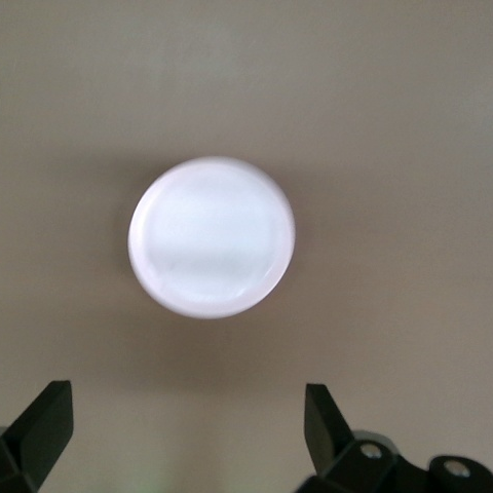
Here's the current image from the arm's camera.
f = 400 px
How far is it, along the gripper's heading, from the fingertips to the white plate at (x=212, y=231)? about 30.5 centimetres
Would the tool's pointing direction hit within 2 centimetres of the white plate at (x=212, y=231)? no
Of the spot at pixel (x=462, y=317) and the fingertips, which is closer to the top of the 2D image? the spot at pixel (x=462, y=317)
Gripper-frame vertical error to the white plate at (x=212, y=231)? 4.4 centimetres up
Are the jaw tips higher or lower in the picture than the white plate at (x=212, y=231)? lower
